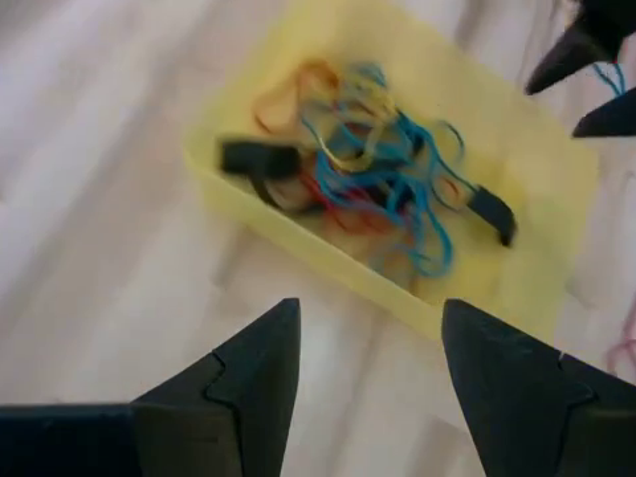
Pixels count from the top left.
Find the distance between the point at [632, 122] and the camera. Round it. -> About 9 inches from the camera.
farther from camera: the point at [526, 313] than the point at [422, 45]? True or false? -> false
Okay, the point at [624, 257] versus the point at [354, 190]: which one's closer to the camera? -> The point at [354, 190] is the nearer one.
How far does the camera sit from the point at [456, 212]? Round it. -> Estimated at 14 inches.
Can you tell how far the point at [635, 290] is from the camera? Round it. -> 15 inches.
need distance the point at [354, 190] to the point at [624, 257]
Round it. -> It's about 11 inches.
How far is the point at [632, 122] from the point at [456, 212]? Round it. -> ~5 inches
